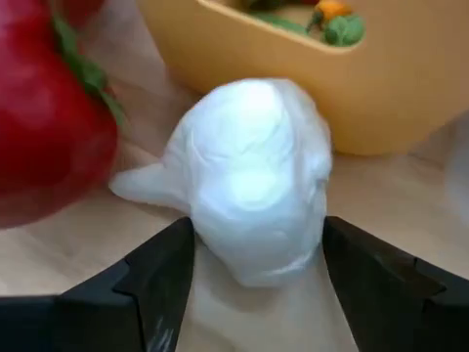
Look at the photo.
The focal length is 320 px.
Prompt: In the photo, does the orange-yellow basket located at column 421, row 79 appear to the left of the hand?
Response: No.

Prompt: In the photo, does the red tomato located at column 1, row 116 appear to the left of the hand?
Response: Yes.

Prompt: How far away from the fingertips is the white garlic located at column 250, row 176?
Response: 34 millimetres.

Prompt: In the wrist camera, up or down from the end effector centerline, how far is the orange-yellow basket located at column 421, row 79?
Response: Up by 51 millimetres.

Prompt: Based on the hand-eye camera, up or down to aim at the red tomato located at column 1, row 116?
Response: Up.

